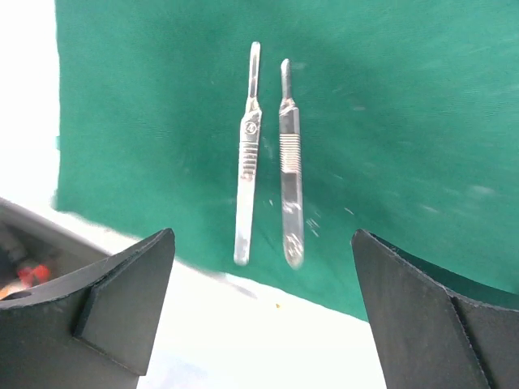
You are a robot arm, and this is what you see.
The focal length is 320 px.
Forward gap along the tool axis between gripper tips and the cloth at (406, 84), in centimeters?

4.4

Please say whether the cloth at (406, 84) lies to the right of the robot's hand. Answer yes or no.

yes

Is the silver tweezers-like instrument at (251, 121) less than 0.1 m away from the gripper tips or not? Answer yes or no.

yes

